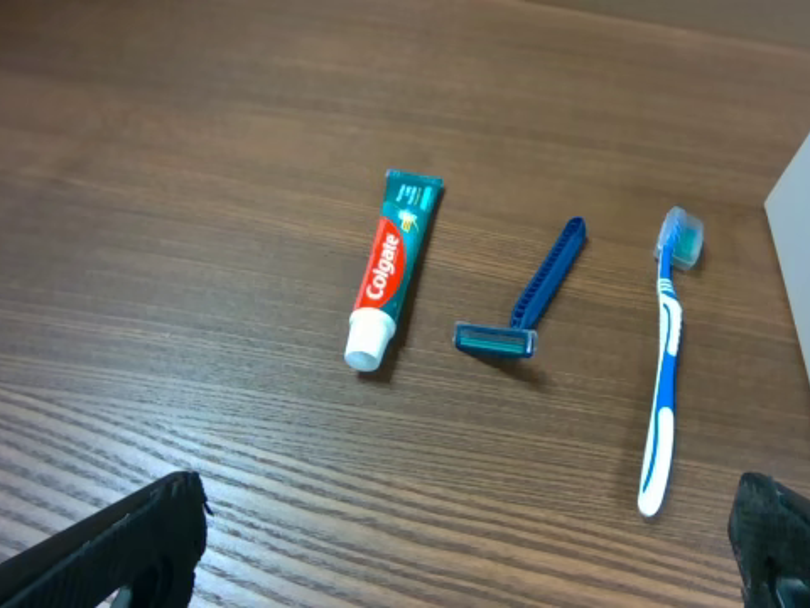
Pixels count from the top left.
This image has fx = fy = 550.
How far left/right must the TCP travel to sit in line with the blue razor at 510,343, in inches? right 0.7 inches
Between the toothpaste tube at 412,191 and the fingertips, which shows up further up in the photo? the toothpaste tube at 412,191
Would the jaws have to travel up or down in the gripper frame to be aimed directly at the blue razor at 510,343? down
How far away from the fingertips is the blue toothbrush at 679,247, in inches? 10.1 inches
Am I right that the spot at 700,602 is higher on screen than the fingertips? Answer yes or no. no
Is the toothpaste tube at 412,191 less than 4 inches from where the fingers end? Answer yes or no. no
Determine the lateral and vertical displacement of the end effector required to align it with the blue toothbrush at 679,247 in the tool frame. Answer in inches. right 4.6 inches, down 1.4 inches
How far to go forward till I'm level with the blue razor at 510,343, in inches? 6.0 inches
